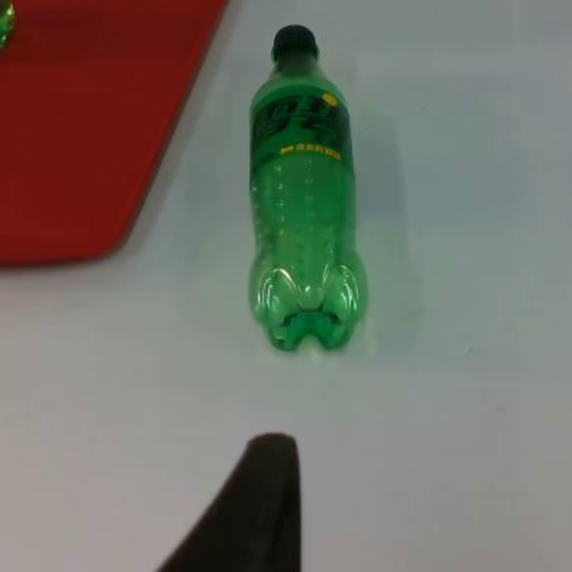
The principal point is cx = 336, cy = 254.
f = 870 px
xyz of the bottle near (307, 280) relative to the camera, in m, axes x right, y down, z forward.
(-0.015, 0.013, 0.440)
